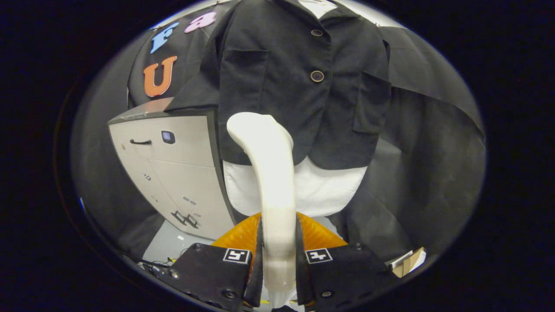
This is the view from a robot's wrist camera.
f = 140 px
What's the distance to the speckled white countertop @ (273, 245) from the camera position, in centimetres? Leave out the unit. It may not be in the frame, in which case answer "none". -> none
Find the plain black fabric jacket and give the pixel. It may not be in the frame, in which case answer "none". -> (277, 78)
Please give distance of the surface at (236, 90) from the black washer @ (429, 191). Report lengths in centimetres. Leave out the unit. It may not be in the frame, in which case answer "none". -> none
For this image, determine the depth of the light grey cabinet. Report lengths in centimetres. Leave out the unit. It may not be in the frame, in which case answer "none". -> 32.3
